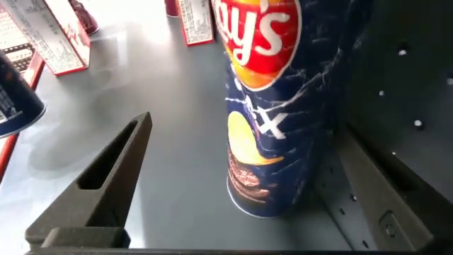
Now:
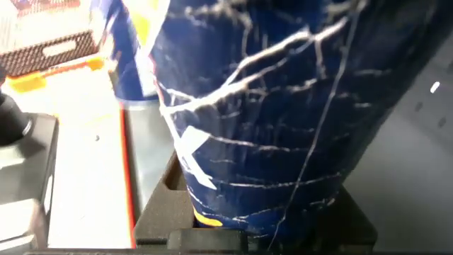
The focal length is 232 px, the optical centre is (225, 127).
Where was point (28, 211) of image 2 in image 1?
out of view
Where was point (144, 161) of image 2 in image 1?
[11, 189]
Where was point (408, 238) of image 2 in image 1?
out of view
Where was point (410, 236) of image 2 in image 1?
out of view
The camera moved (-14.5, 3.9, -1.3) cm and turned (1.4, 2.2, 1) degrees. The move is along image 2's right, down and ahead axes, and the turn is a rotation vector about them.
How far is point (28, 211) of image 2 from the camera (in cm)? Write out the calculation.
In image 1: out of view, so can't triangulate
Estimated depth ≈ 32.4 cm
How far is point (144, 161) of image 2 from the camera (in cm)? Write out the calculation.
In image 1: (11, 189)
Lens distortion: small
With the camera's turn undone = (11, 189) rotated by (-1.4, -2.2, -1) degrees = (-7, 202)
Shift in x = -7 - 144 = -151 px
Pixels from centre = -7 - 225 = -232 px
Depth = (focal length × move right - pixels from centre × move ahead) / shift = (232 × (-14.5) - (-232) × (-1.3)) / (-151) = (-3364 - 301.6) / (-151) = -3665.6 / (-151) = 24.3 cm
